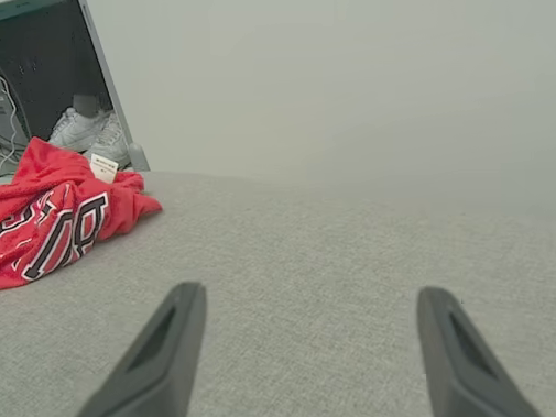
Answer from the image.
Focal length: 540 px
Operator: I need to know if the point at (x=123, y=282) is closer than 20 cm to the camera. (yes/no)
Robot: No.
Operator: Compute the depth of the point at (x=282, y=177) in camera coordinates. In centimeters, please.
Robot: Around 90.0 cm.
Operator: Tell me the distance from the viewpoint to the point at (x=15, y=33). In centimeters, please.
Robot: Around 193.8 cm.
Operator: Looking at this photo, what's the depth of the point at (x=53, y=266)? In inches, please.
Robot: Around 15.8 in.
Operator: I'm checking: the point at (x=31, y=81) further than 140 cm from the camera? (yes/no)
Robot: Yes.
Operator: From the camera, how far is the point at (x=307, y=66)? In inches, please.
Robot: Around 30.3 in.
